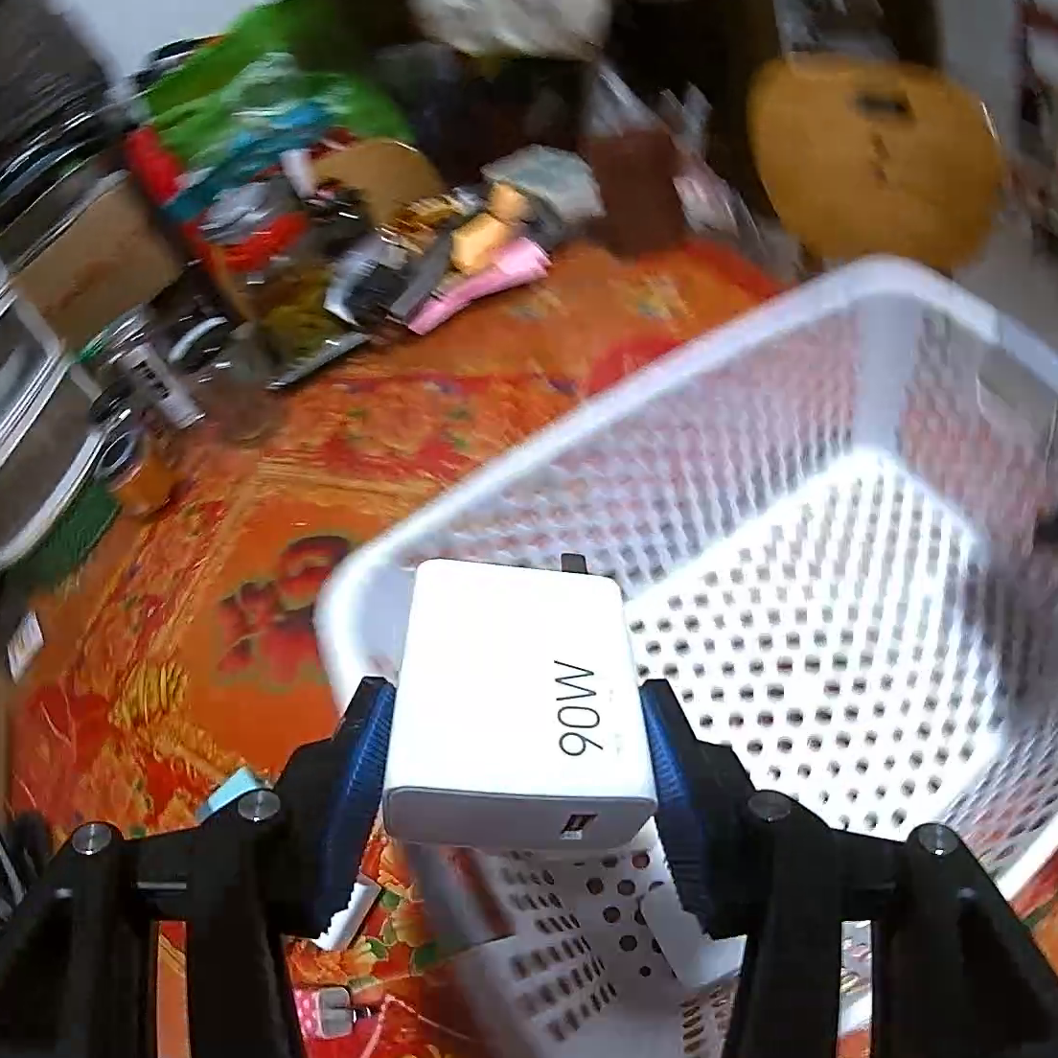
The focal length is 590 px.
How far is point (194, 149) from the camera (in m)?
0.75
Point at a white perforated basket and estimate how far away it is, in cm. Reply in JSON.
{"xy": [810, 499], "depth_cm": 30.4}
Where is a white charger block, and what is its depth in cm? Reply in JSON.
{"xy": [517, 746], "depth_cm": 9.9}
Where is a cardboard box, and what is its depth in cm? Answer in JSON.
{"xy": [112, 261], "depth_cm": 69.7}
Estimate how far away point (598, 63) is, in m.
0.63
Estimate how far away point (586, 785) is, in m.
0.09
